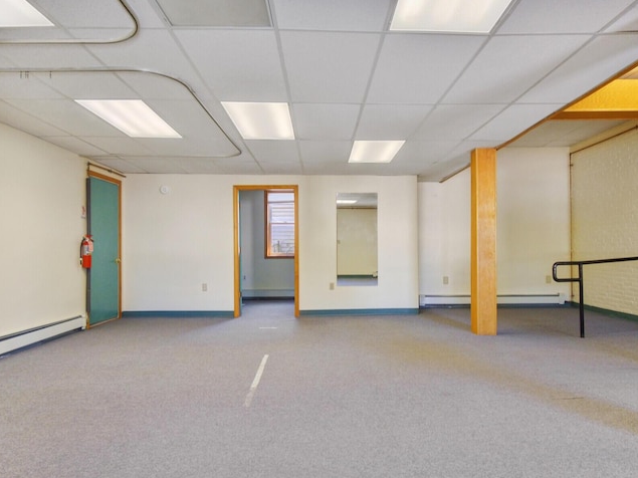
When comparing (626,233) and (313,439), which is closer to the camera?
(313,439)

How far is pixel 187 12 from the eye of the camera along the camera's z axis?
174 cm

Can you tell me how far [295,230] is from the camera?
18.0 feet

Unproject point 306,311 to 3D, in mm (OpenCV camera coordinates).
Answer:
(-210, 1279, 5398)

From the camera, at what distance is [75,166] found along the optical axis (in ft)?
14.2

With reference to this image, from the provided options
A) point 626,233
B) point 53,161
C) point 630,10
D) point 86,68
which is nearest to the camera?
point 630,10

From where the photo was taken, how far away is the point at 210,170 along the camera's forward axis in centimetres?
513

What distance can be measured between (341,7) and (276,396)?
2648 mm

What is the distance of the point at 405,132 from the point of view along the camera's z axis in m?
3.48

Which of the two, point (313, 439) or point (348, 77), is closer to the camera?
point (313, 439)

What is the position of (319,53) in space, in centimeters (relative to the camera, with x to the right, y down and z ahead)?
(0, -126, 210)

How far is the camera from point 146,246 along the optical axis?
17.5 ft

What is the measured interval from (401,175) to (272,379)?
4.11 meters

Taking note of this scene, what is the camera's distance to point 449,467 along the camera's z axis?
1622 mm

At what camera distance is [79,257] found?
14.4 feet

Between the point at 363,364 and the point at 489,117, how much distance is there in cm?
281

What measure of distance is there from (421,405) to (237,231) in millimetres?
4057

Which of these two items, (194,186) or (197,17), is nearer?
(197,17)

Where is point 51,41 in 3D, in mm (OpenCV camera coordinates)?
(-1706, -1261, 1960)

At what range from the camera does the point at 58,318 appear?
159 inches

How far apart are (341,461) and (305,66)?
2.55 m

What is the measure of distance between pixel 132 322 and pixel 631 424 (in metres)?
5.77

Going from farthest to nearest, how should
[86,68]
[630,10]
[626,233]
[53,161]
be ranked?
[626,233] > [53,161] > [86,68] > [630,10]
